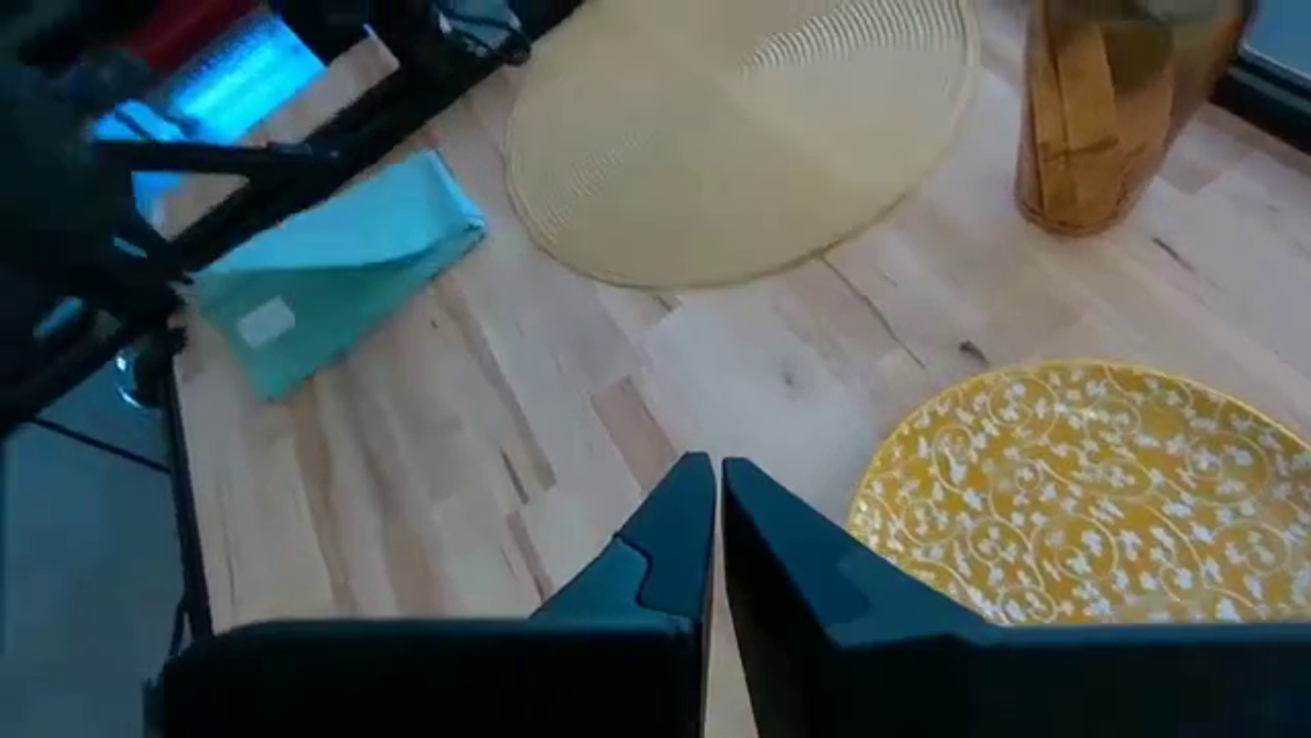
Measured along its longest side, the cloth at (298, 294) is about 243 mm.
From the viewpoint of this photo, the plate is 319 mm away.
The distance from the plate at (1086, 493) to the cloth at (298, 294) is 591 mm.
